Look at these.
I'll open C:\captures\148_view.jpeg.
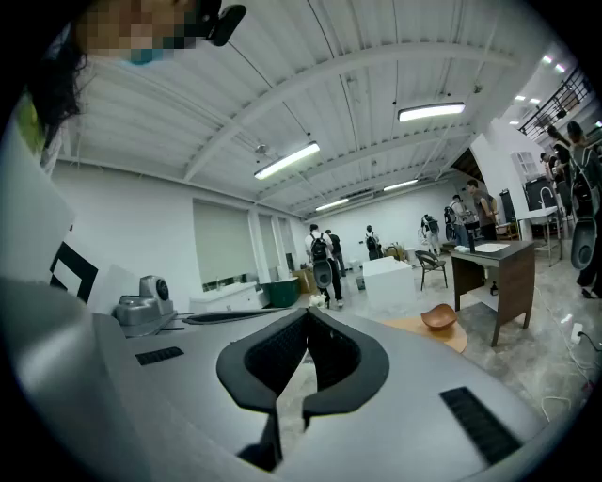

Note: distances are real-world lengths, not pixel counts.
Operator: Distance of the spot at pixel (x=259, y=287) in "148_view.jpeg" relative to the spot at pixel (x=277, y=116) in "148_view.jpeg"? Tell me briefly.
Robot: About 3.42 m, straight-line.
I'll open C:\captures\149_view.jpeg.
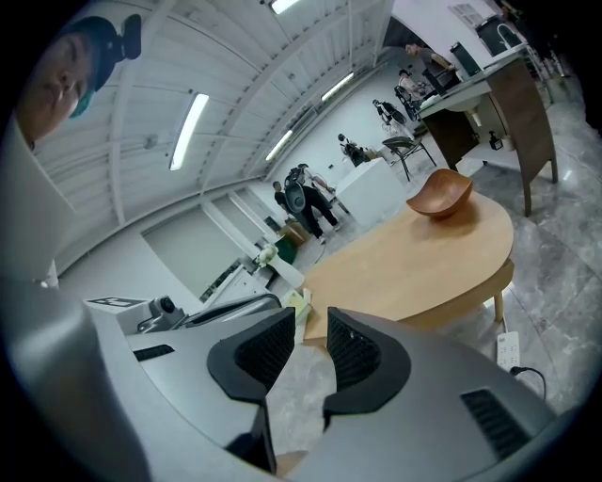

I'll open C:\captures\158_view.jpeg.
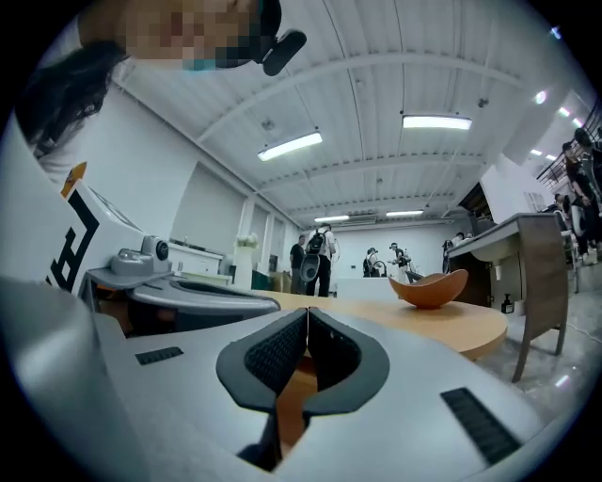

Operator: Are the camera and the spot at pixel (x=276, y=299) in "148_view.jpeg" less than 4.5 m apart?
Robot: yes
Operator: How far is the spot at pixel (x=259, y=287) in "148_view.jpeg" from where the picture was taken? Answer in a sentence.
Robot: The depth is 3.29 m.
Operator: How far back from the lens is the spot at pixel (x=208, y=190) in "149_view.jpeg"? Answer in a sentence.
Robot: I'd estimate 2.92 m.
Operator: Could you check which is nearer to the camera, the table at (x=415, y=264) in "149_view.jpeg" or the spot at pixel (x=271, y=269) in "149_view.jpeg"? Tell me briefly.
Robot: The table at (x=415, y=264) in "149_view.jpeg", by the look of it.
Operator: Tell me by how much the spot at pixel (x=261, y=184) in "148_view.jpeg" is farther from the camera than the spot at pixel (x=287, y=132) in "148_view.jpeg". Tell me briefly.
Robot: 1.32 m behind.
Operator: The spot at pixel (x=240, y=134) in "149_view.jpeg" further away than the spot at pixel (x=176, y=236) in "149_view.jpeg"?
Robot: yes
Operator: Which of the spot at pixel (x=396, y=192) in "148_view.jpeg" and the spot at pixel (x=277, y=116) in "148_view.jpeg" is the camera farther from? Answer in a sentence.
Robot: The spot at pixel (x=396, y=192) in "148_view.jpeg" lies farther out.
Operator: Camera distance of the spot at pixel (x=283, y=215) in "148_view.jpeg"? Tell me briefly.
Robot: 4.83 m, roughly.
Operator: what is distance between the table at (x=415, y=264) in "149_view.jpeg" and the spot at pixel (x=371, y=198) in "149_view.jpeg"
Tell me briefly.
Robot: Straight line: 1.45 m.
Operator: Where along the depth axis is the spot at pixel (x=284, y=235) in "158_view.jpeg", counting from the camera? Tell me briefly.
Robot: Close to 4.92 m.
